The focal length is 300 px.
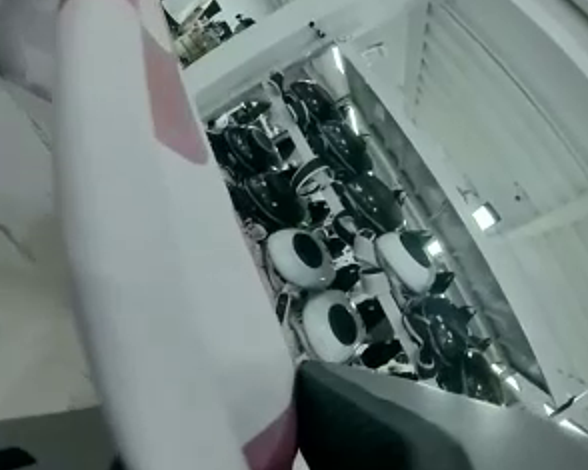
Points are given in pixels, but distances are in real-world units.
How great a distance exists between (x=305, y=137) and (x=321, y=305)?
0.725 m

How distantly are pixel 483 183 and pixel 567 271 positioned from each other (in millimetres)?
1204

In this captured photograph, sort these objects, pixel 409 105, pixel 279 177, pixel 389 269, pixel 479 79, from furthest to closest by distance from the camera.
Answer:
pixel 409 105 → pixel 479 79 → pixel 279 177 → pixel 389 269

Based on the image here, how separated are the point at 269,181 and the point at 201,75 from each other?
65.2cm

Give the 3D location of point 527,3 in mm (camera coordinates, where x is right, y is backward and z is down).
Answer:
(1069, -947, -1050)

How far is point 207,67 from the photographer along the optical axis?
137.7 centimetres

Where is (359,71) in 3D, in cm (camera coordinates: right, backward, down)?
(30.9, -131.2, -78.2)

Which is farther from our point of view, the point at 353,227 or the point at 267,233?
the point at 267,233

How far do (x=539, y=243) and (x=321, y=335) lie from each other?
243.4cm

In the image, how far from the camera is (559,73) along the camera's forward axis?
0.986m

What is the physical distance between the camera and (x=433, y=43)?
224.8 cm

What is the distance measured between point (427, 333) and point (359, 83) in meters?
1.238

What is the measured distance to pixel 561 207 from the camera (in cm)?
160.9

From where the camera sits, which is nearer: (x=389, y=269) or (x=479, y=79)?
(x=389, y=269)

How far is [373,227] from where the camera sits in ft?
3.966

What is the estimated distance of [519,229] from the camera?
218.3cm

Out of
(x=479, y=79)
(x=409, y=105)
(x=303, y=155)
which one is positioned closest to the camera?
(x=303, y=155)

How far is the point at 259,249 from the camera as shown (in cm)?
125.6

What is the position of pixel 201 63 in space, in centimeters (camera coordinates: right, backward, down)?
(-48.7, -139.5, -87.9)

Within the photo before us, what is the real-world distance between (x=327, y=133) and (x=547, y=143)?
1.589 metres

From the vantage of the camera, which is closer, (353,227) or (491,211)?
(353,227)

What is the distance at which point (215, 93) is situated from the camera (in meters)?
1.414

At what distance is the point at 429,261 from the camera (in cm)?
118.5
